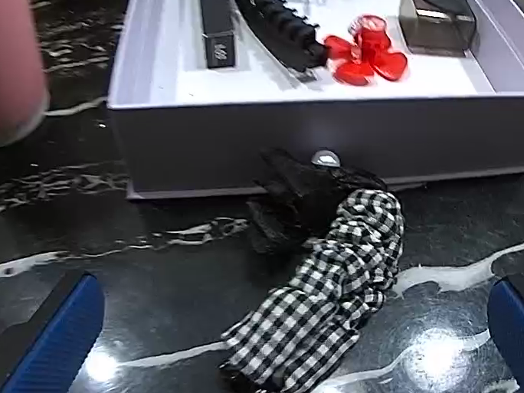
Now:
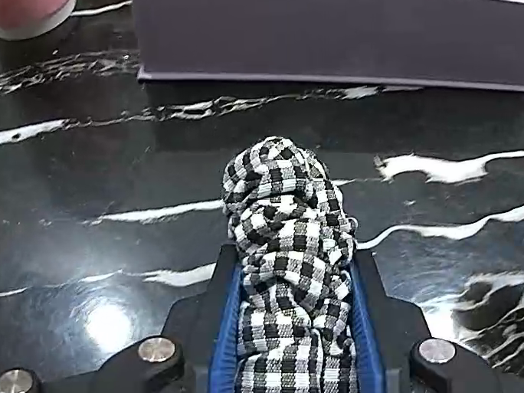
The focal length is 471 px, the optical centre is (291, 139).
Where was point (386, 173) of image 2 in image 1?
[397, 290]
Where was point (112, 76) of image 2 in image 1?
[100, 194]
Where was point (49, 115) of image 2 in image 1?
[39, 245]
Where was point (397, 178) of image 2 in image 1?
[408, 294]
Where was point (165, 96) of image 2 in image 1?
[160, 220]
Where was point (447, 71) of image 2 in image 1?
[450, 165]
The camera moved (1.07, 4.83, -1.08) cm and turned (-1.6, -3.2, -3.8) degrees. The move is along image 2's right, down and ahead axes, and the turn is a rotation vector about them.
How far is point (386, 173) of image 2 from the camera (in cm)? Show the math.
In image 1: (397, 290)
Lens distortion: too large to triangulate
Depth by eye ≈ 20.4 cm
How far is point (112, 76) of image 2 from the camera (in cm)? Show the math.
In image 1: (100, 194)
Lens distortion: too large to triangulate
Depth by eye ≈ 23.3 cm
